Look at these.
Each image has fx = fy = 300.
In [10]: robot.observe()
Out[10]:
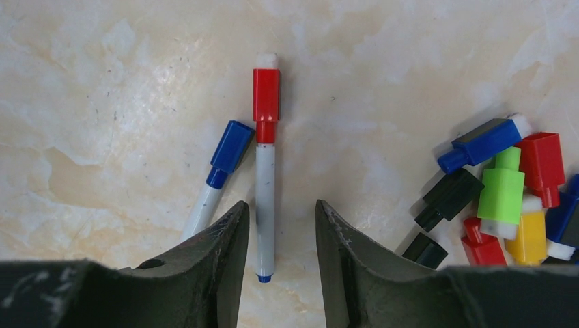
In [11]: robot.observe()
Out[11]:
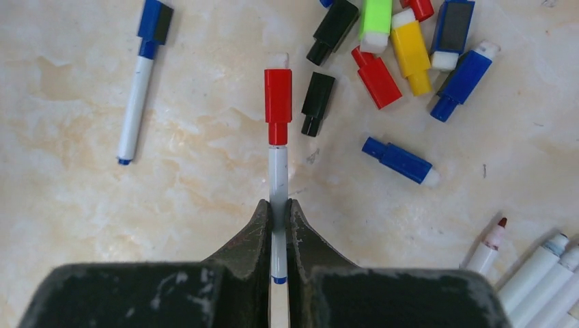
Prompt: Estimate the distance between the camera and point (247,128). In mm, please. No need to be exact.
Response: The range from the camera to point (247,128) is 179mm.

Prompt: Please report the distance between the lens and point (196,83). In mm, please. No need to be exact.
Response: The camera is separated from point (196,83) by 182mm.

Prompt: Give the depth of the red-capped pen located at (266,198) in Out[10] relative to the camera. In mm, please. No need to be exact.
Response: From the lens, the red-capped pen located at (266,198) in Out[10] is about 146mm away.

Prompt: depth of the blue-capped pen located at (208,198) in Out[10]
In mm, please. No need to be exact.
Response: Relative to the camera, the blue-capped pen located at (208,198) in Out[10] sits at a depth of 146mm.

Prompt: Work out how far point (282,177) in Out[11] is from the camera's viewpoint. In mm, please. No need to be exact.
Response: As far as I can tell, point (282,177) in Out[11] is 137mm from the camera.

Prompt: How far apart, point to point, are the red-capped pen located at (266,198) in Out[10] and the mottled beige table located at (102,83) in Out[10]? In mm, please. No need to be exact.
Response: Measured in 3D, the distance from the red-capped pen located at (266,198) in Out[10] to the mottled beige table located at (102,83) in Out[10] is 101mm.

